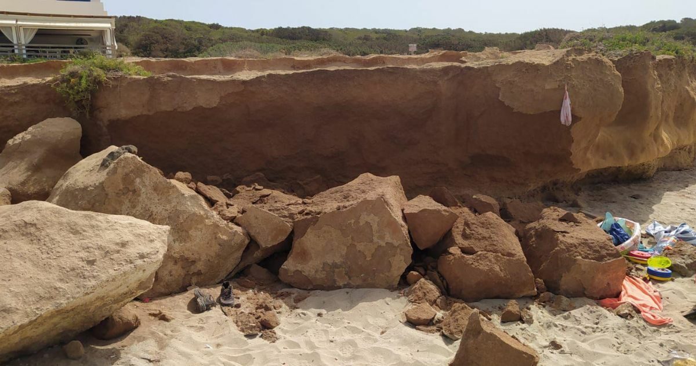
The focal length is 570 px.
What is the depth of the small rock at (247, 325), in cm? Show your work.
Edge pixels: (239, 312), (257, 335)
Actual size ≈ 19.0 cm
Size in the image = √((257 − 239)² + (335 − 312)²) = 29 px
Depth = focal length × actual size / size in the image = 570 × 19.0 / 29 = 373.4 cm
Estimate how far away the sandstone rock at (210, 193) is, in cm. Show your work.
Edge pixels: (198, 182), (224, 202)
Actual size ≈ 27.4 cm
Size in the image = √((224 − 198)² + (202 − 182)²) = 33 px
Depth = focal length × actual size / size in the image = 570 × 27.4 / 33 = 473.3 cm
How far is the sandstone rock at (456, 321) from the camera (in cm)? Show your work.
Edge pixels: (464, 303), (447, 337)
Actual size ≈ 24.3 cm
Size in the image = √((464 − 447)² + (337 − 303)²) = 38 px
Depth = focal length × actual size / size in the image = 570 × 24.3 / 38 = 364.5 cm
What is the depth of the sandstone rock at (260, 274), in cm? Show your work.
Edge pixels: (247, 268), (274, 282)
Actual size ≈ 24.0 cm
Size in the image = √((274 − 247)² + (282 − 268)²) = 30 px
Depth = focal length × actual size / size in the image = 570 × 24.0 / 30 = 456.0 cm
